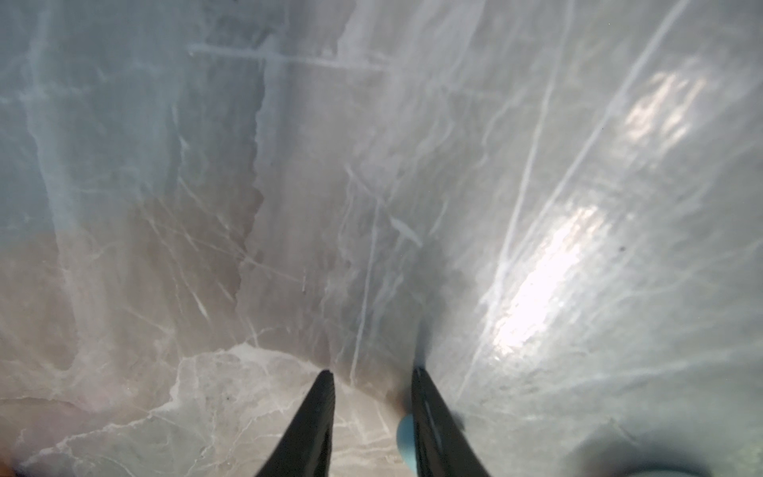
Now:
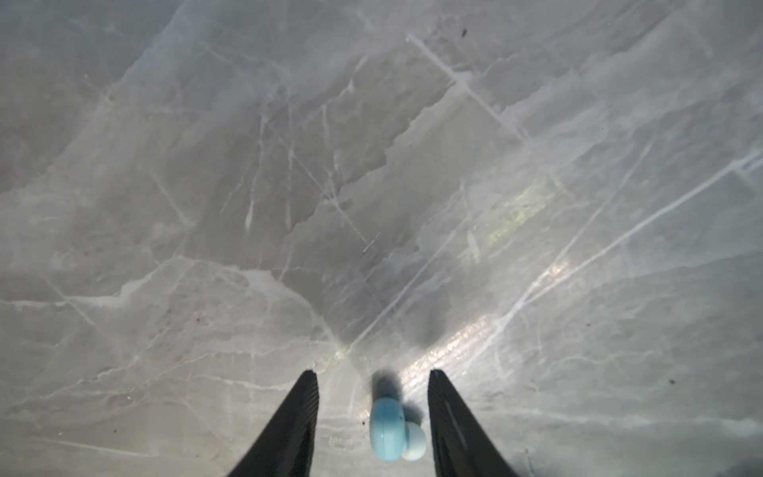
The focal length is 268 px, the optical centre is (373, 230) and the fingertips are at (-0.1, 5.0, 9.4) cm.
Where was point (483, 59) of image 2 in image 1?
[274, 8]
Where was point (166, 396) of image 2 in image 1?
[248, 456]
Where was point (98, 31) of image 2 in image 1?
[24, 225]
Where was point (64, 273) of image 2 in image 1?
[136, 397]
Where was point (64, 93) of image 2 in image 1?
[45, 280]
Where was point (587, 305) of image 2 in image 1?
[605, 224]
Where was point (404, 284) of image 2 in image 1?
[360, 303]
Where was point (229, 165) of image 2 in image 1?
[159, 273]
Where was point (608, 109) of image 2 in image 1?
out of view
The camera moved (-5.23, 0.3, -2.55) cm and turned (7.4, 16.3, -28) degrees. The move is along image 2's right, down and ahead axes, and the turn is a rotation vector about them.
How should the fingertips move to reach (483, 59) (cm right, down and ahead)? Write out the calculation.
Same point in image 1: (274, 8)
Lens distortion: small
With the camera's turn undone = (274, 8) rotated by (-7.4, -16.3, 28) degrees = (309, 8)
Shift in x = 309 - 483 = -174 px
Pixels from centre = 309 - 373 = -64 px
Depth = (focal length · move right - pixels from centre · move ahead) / shift = (268 · (-5.23) - (-64) · (-2.55)) / (-174) = (-1401.64 - 163.2) / (-174) = -1564.84 / (-174) = 9.0 cm
Right of the camera ≈ 3.7 cm
Down from the camera ≈ -5.4 cm
From the fingertips = (right, down, depth) - fingertips = (3.7, -5.4, 9.0) - (-0.1, 5.0, 9.4) = (3.8, -10.4, -0.4) cm
Between the fingers? no
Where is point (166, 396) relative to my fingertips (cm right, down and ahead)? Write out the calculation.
Same point in image 1: (248, 456)
Lens distortion: small
With the camera's turn undone = (248, 456) rotated by (-7.4, -16.3, 28) degrees = (-47, 454)
Shift in x = -47 - 166 = -213 px
Pixels from centre = -47 - 373 = -420 px
Depth = (focal length · move right - pixels from centre · move ahead) / shift = (268 · (-5.23) - (-420) · (-2.55)) / (-213) = (-1401.64 - 1071) / (-213) = -2472.64 / (-213) = 11.6 cm
Right of the camera ≈ -9.0 cm
Down from the camera ≈ 6.8 cm
From the fingertips = (right, down, depth) - fingertips = (-9.0, 6.8, 11.6) - (-0.1, 5.0, 9.4) = (-8.9, 1.8, 2.2) cm
Between the fingers? no
